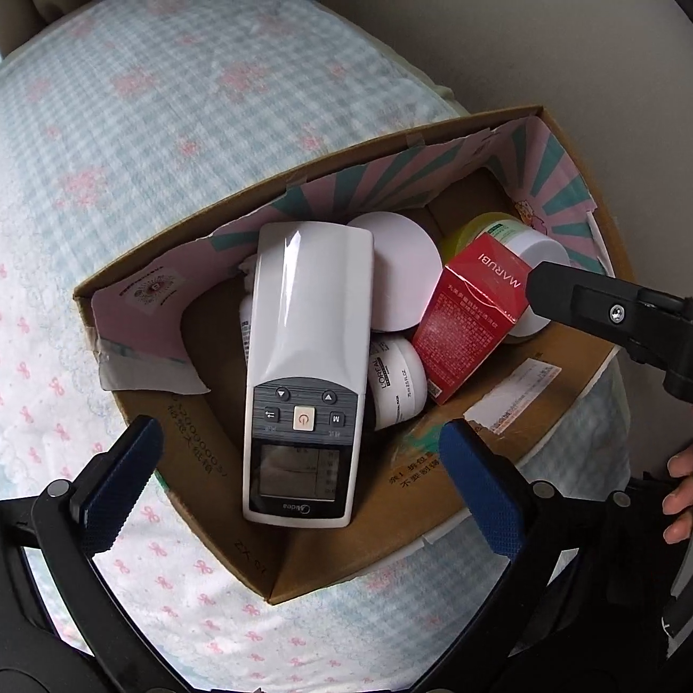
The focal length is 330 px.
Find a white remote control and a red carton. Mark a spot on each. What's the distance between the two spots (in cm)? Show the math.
White remote control: pixel (309, 340), depth ≈ 15.1 cm
Red carton: pixel (478, 299), depth ≈ 13.2 cm
Difference across the image ≈ 7.7 cm
Depth difference = 15.1 − 13.2 = 1.9 cm
Distance = √(difference across the image² + depth difference²) = √(7.7² + 1.9²) = 7.9 cm
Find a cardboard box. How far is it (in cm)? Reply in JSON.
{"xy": [282, 564], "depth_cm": 13.9}
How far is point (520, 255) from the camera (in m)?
0.15
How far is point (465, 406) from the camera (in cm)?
18.8
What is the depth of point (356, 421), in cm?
15.1
